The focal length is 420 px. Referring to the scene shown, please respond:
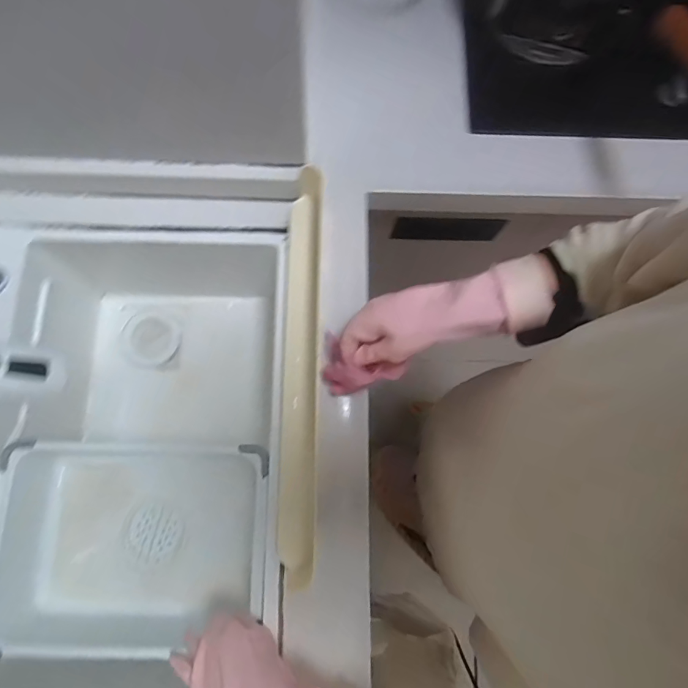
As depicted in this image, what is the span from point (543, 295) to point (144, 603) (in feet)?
2.11

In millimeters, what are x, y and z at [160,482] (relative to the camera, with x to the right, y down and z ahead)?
(-282, 212, 631)

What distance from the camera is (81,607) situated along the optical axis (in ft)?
1.79

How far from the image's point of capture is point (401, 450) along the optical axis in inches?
48.18

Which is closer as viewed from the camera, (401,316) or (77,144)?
(401,316)

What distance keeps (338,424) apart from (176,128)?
52.8 centimetres

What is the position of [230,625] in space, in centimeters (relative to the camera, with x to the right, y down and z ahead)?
(-12.7, 31.3, 46.3)

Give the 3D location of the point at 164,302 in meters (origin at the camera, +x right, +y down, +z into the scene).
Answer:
(-0.336, -0.078, 0.771)

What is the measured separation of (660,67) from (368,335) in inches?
24.43

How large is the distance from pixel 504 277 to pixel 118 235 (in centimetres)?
50.9

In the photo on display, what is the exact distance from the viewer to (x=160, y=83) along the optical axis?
0.61 m

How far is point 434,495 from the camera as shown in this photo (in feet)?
1.68

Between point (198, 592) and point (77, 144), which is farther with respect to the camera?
point (77, 144)

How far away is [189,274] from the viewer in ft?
2.40

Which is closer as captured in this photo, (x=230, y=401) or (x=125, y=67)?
(x=125, y=67)

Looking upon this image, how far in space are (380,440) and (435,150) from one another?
0.86 m

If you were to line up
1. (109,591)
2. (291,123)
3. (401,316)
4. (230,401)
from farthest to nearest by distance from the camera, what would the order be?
(230,401) > (291,123) > (109,591) > (401,316)

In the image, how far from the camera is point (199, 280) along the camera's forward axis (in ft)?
2.45

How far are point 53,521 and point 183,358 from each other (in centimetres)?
32.1

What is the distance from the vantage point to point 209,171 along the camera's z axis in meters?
0.56

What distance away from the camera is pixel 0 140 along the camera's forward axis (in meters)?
0.63

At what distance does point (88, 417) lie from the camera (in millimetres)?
714

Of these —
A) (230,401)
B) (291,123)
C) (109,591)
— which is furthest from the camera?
(230,401)
